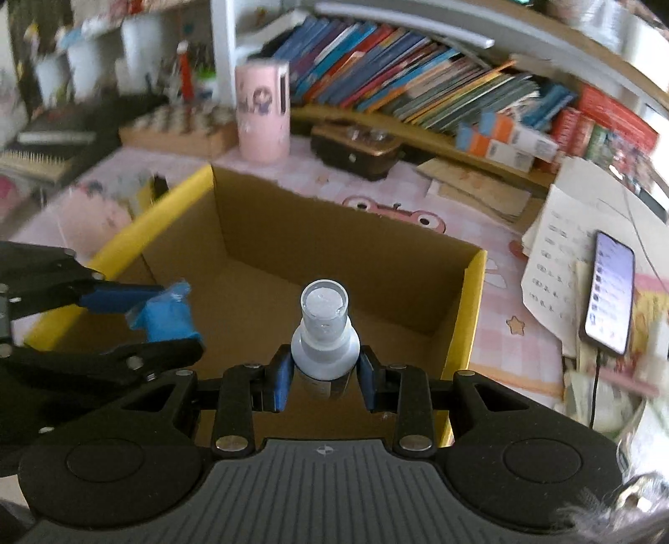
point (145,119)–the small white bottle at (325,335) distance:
68.6 cm
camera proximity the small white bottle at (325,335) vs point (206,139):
the small white bottle at (325,335)
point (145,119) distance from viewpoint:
54.0 cm
